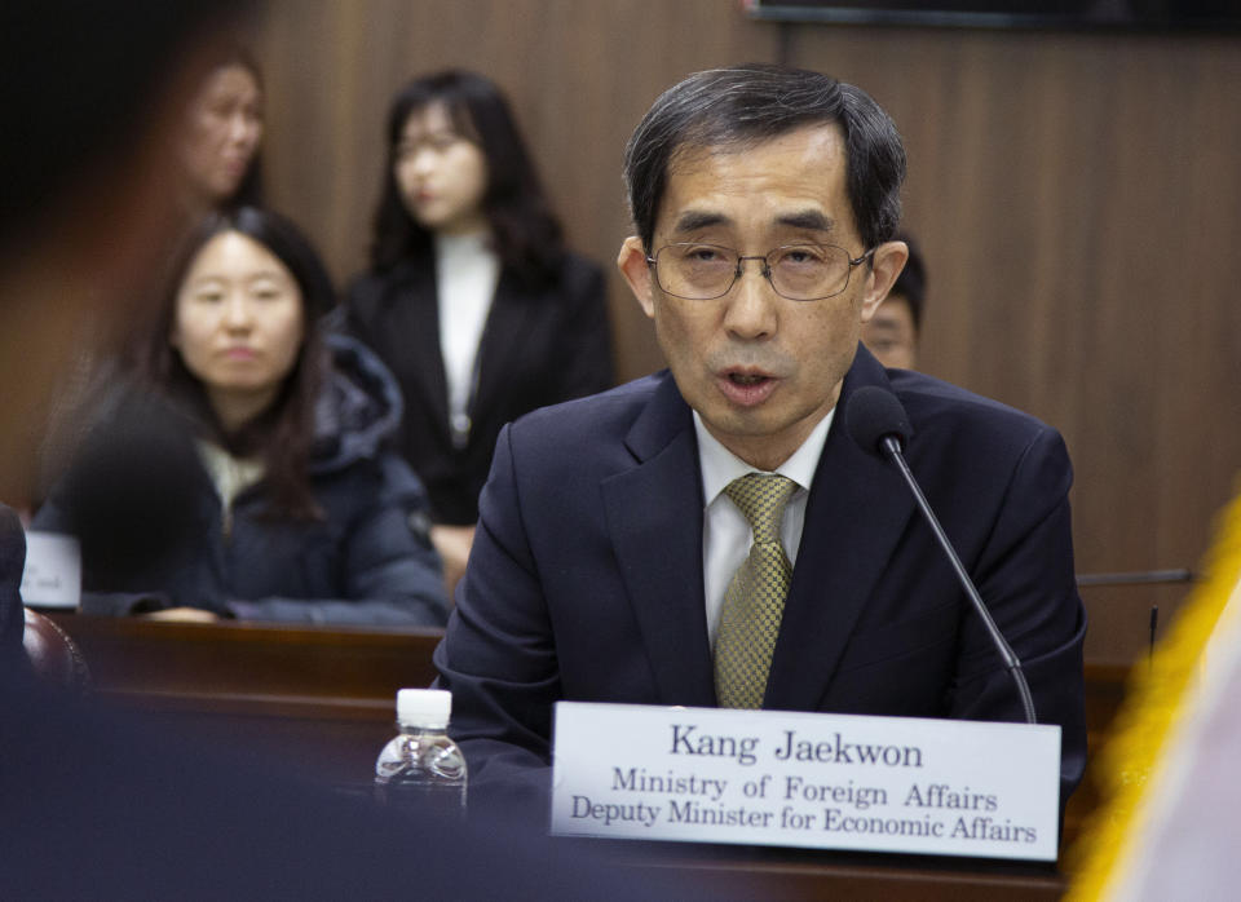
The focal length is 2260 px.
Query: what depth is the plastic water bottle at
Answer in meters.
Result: It's roughly 1.43 meters from the lens.
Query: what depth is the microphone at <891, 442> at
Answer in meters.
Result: 1.47 meters from the camera.
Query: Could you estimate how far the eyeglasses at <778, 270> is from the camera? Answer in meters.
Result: Roughly 1.60 meters from the viewpoint.
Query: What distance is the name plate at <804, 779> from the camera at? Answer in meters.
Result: 1.25 meters or so.
